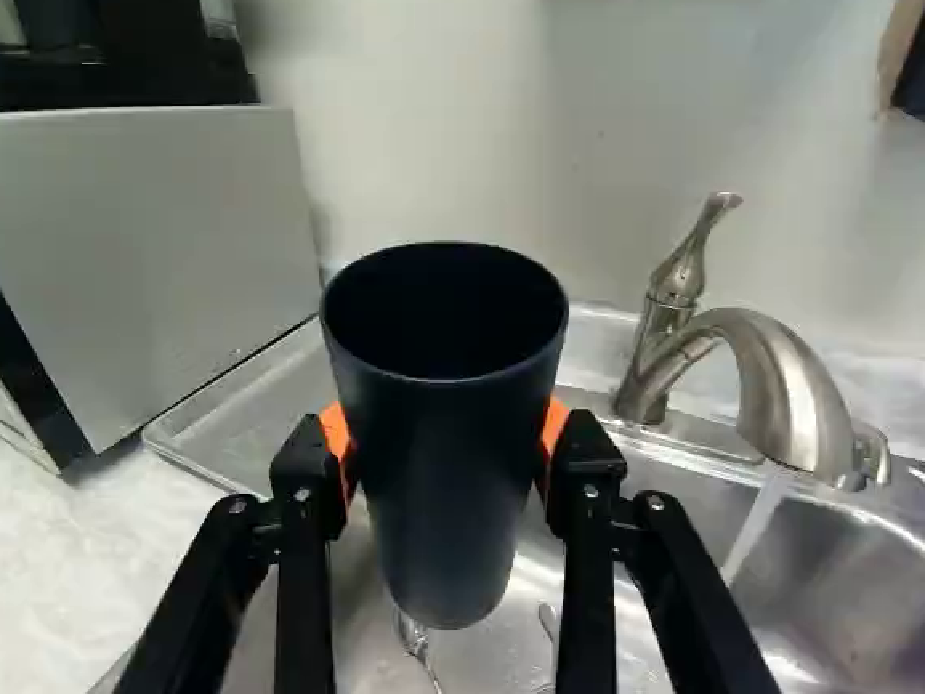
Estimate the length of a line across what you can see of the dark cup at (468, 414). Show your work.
Physical size ~ 14.5 cm
Endpoints: (428, 244), (508, 577)
Size in pixels = sqrt((508 - 428)**2 + (577 - 244)**2) = 342 px
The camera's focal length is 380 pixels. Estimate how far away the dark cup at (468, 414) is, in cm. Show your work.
Distance from the camera = focal length * physical size / size in pixels = 380 * 14.5 / 342 = 16.1 cm
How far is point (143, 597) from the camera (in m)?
0.282
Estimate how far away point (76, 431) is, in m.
0.341
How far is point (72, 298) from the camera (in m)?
0.317
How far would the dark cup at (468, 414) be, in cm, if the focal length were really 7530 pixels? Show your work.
Distance from the camera = focal length * physical size / size in pixels = 7530 * 14.5 / 342 = 319.3 cm
